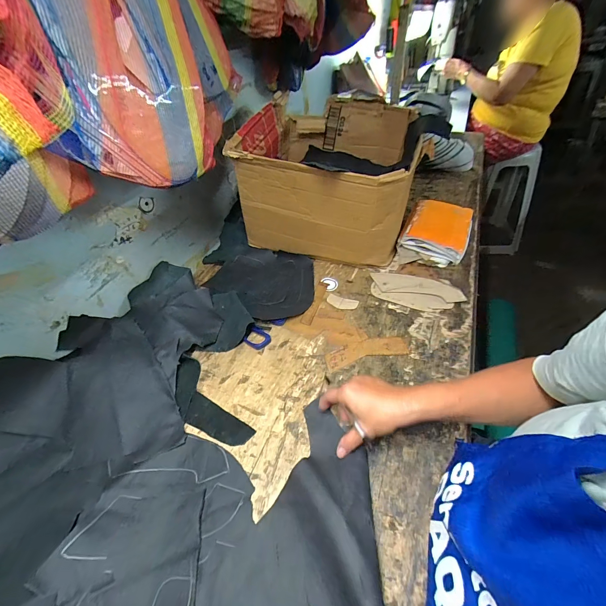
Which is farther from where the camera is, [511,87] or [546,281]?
[546,281]

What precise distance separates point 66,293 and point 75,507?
31.4 cm

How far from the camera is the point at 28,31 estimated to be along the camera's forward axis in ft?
0.878

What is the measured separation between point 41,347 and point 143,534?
1.079 feet

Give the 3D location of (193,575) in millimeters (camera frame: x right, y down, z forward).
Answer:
(-120, 299, 321)

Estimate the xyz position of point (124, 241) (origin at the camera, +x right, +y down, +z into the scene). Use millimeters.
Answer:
(-338, -117, 554)

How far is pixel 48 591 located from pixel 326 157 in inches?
34.38

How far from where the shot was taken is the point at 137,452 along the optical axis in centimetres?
41.4

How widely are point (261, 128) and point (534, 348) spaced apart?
1570 mm

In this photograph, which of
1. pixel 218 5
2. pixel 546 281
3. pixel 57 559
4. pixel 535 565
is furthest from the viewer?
pixel 546 281

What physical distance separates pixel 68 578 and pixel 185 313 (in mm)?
373

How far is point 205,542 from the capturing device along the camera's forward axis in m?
0.341

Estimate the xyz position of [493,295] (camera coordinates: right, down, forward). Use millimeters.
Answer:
(1048, -41, 1606)

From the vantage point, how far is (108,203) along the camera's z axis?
0.508 meters

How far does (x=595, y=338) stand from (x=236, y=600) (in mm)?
429

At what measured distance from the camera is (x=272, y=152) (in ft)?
2.447

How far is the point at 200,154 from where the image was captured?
1.514 ft

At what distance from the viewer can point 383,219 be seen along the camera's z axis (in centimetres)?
55.7

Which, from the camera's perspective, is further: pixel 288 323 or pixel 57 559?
pixel 288 323

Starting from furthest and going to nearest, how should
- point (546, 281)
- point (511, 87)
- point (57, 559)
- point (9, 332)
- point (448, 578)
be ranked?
point (546, 281), point (511, 87), point (9, 332), point (57, 559), point (448, 578)

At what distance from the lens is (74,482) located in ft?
1.276

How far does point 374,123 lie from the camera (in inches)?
30.56

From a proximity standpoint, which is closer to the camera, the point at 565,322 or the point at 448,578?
the point at 448,578
